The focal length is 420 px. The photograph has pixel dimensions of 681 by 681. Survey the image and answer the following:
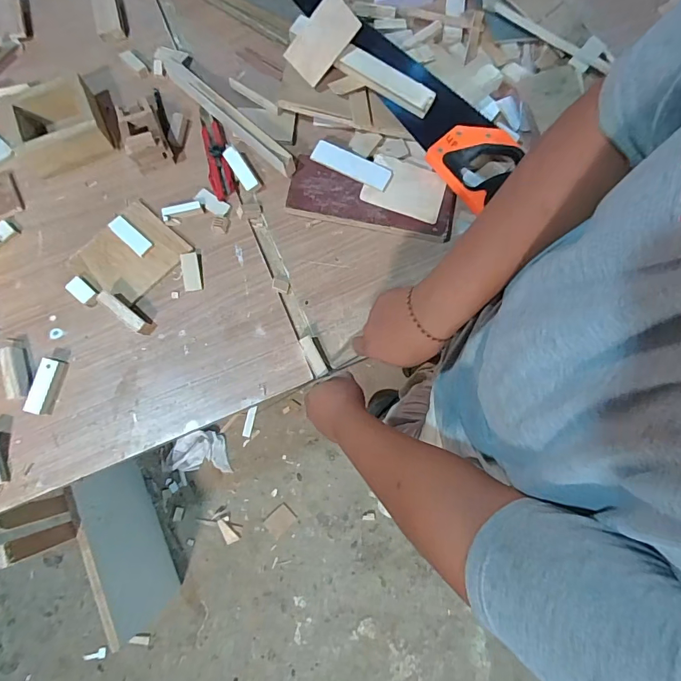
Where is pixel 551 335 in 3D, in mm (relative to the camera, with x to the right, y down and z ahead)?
(140, -3, 280)

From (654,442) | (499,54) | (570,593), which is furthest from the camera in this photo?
(499,54)

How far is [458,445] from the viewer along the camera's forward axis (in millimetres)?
527

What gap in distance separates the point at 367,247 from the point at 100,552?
43.51 inches

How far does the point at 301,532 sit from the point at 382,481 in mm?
957

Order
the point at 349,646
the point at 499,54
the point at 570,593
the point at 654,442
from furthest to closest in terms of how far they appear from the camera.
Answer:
the point at 349,646, the point at 499,54, the point at 570,593, the point at 654,442

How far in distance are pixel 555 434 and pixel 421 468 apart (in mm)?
127

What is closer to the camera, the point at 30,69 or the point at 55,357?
the point at 55,357

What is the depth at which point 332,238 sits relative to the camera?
0.63 meters

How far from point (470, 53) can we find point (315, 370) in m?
0.56

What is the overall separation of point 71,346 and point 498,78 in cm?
74.9

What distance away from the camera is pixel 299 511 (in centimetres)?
124.3

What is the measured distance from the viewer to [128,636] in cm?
114.6

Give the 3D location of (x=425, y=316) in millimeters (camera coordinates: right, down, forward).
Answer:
(84, -23, 414)

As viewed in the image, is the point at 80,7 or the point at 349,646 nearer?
the point at 80,7

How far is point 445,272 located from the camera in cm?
39.9

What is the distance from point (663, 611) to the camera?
0.635ft

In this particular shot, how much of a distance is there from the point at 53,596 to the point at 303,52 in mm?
1513

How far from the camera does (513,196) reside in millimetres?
365

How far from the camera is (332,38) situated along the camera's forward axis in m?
0.60

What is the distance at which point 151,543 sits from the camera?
1202 mm

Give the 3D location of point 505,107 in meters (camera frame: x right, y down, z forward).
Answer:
(0.263, -0.372, 0.670)

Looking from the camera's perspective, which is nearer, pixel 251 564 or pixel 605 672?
pixel 605 672
